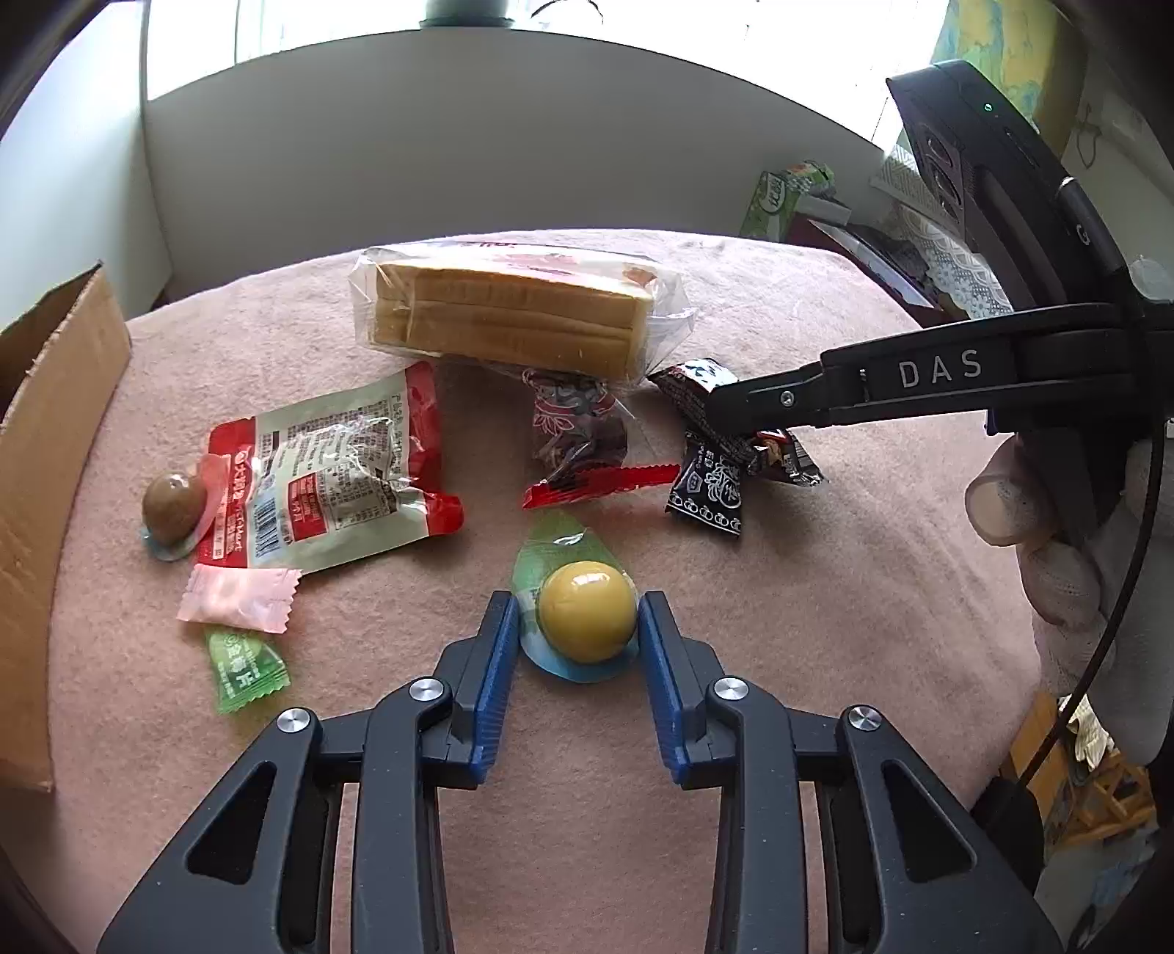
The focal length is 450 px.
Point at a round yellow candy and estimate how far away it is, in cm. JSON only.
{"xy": [585, 601], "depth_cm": 11.4}
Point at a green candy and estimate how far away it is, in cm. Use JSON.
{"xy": [246, 667], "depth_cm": 9.4}
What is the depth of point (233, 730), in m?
0.087
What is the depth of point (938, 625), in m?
0.143
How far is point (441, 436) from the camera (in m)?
0.161
